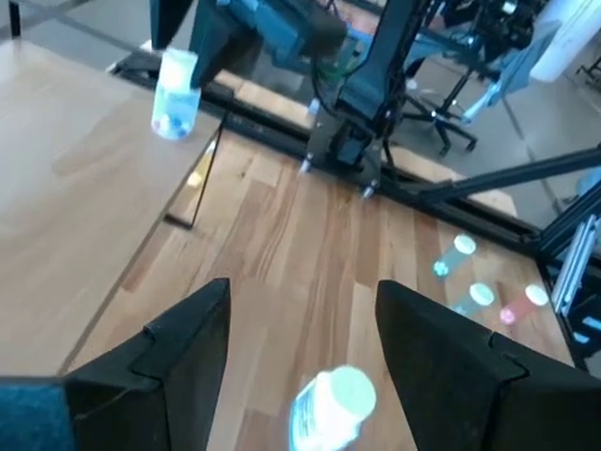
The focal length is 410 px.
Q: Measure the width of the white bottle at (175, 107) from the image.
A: I'd estimate 3.3 centimeters.
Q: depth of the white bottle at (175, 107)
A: The camera is 30.8 centimeters from the white bottle at (175, 107).
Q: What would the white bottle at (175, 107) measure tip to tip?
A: About 6.9 centimeters.
